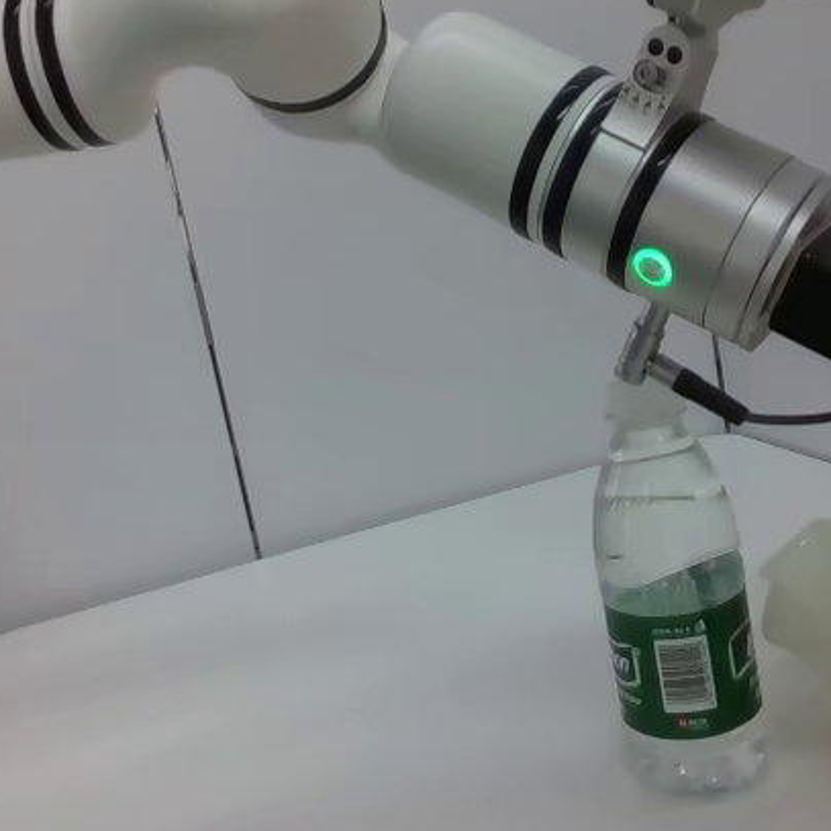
1. Is the bottle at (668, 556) too wide to fit between gripper fingers that open to 100 mm?
A. Yes B. No
B.
2. Horizontally speaking, does the bottle need to move left or right to be in the middle of the image?
A. right B. left
B.
